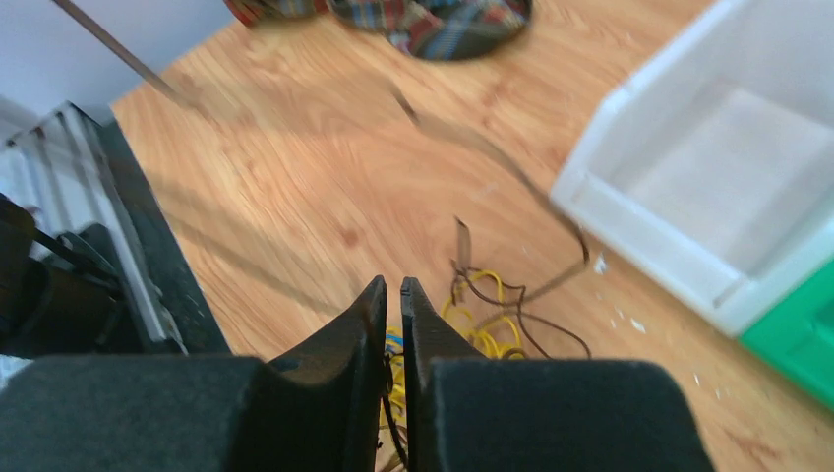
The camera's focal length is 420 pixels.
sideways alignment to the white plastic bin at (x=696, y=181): Right 19.1 cm
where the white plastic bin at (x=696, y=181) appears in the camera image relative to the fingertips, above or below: Above
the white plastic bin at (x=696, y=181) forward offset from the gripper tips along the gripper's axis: 12.2 cm
